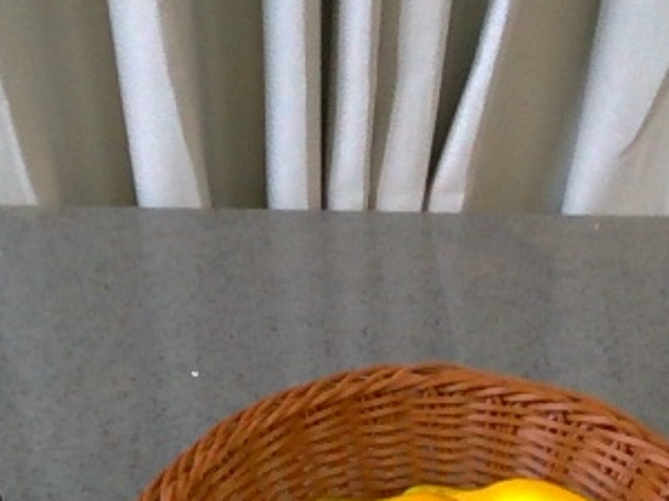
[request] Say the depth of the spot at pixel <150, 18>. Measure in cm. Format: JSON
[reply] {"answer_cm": 60.9}
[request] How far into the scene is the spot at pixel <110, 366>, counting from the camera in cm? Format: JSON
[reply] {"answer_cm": 51.0}
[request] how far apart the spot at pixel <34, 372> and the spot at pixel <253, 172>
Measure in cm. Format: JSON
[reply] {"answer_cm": 26.4}
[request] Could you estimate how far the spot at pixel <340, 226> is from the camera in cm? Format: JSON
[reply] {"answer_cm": 66.2}
